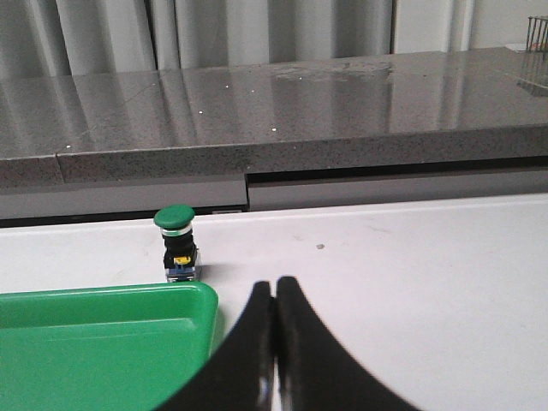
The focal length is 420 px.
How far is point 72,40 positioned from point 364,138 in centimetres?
85.5

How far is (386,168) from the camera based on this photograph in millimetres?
552

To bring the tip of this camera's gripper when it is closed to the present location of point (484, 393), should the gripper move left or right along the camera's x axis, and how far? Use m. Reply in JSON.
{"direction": "right", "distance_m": 0.148}

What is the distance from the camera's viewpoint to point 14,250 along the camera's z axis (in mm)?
510

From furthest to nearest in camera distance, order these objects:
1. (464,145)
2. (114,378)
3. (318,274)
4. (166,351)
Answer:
(464,145) > (318,274) > (166,351) > (114,378)

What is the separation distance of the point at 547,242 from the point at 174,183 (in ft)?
1.445

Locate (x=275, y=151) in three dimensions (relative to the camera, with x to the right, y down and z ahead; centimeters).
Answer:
(0.5, -5.4, 51.8)

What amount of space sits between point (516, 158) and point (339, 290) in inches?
12.63

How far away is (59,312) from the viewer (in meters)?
0.383

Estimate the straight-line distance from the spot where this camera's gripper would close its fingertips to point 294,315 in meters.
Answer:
0.027

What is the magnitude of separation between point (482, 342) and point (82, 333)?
337mm

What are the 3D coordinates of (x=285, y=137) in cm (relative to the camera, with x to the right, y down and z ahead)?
(1.8, -7.3, 52.8)

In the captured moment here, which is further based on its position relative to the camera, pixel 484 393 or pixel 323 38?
pixel 323 38

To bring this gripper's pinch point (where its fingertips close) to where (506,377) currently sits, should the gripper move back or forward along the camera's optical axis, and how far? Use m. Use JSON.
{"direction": "forward", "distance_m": 0.195}

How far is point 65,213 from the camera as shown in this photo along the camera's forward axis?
0.567 m

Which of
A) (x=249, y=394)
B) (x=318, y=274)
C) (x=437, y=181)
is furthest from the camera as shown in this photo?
(x=437, y=181)

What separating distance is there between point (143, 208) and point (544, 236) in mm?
485

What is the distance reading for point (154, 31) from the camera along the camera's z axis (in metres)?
1.039

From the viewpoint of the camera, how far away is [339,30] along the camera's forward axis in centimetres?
106.7

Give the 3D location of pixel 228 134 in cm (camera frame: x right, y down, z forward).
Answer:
(-5.6, -8.0, 55.3)

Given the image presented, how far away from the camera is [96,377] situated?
331 millimetres

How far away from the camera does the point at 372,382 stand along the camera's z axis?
6.8 cm

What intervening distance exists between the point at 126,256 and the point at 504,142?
470 millimetres

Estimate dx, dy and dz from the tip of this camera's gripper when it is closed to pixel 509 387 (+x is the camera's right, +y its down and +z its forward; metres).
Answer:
(0.167, 0.105, 0.187)

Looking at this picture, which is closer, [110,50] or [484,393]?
[484,393]

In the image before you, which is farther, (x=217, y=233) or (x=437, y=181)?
(x=437, y=181)

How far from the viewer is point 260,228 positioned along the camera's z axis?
523 millimetres
